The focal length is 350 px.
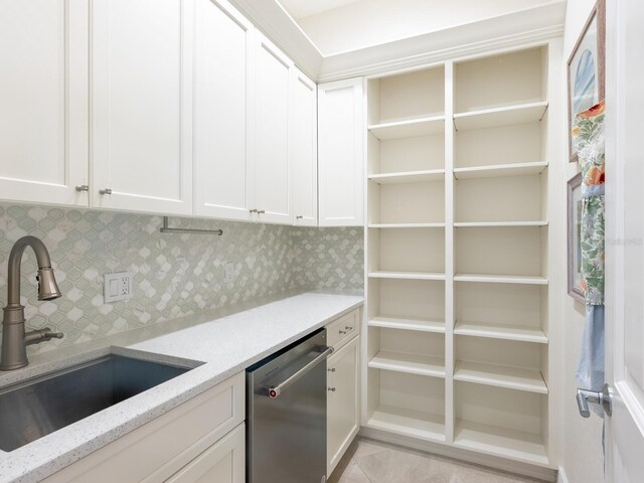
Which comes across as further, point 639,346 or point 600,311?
point 600,311

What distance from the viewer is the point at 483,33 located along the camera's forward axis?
1.94 m

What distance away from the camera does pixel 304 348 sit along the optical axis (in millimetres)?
1521

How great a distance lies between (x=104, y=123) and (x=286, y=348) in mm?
1019

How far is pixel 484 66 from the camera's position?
2242mm

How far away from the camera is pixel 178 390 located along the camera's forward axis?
3.03ft

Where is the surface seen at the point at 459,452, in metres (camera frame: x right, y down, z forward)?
(0.82, 1.27, 2.08)

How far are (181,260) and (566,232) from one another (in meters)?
1.95

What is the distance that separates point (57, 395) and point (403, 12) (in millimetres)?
2850

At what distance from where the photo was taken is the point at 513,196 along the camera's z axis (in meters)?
2.19

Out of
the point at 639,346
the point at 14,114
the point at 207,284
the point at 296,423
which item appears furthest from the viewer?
the point at 207,284

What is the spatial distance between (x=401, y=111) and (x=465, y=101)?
42 centimetres

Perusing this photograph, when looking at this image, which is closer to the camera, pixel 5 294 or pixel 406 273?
pixel 5 294

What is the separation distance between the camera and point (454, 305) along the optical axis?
2111 mm

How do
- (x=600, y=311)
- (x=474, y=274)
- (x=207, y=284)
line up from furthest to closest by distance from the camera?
(x=474, y=274), (x=207, y=284), (x=600, y=311)

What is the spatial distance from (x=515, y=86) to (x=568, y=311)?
1.40 meters

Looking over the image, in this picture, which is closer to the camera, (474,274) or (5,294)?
(5,294)

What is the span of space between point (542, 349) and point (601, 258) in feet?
4.31

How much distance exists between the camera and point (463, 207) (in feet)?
7.54

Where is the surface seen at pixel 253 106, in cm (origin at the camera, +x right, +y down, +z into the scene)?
(-34, -66, 170)

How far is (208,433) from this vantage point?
3.35 ft

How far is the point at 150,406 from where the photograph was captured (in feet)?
2.77

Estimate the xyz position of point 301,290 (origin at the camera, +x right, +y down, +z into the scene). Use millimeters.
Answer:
(-158, 373, 2654)
